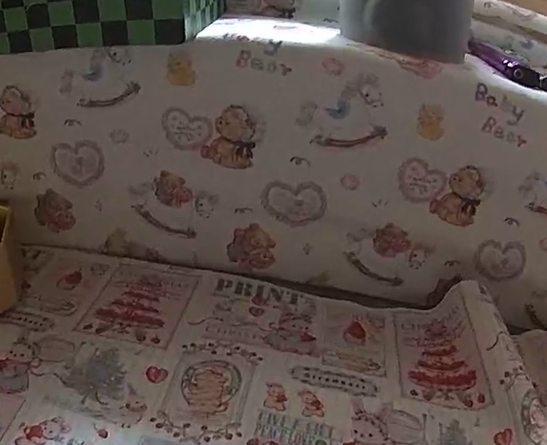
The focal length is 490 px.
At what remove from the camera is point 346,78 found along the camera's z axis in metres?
0.250

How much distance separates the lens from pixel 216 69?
0.252 meters

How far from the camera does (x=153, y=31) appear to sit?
0.222 metres

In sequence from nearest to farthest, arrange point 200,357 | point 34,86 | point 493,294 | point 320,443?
point 320,443 → point 200,357 → point 34,86 → point 493,294

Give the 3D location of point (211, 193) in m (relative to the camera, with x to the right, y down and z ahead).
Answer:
(-0.036, -0.017, 0.291)

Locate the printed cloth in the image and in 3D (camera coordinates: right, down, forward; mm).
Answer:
(294,365), at (12, 70, 240)

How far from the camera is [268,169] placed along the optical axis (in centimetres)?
27.7

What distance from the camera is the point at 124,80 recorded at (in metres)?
0.258

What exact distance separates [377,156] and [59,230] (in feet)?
0.691

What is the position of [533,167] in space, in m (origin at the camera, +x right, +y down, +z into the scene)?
(0.151, -0.040, 0.256)

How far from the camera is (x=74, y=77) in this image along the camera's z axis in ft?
0.846

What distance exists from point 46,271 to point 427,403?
242 mm

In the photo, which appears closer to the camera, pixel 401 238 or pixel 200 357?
pixel 200 357

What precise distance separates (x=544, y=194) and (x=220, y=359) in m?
0.212

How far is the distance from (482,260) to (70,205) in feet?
0.866

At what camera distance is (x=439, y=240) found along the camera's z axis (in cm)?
28.7

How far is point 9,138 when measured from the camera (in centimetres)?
28.0

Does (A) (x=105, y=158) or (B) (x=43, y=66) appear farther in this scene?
(A) (x=105, y=158)
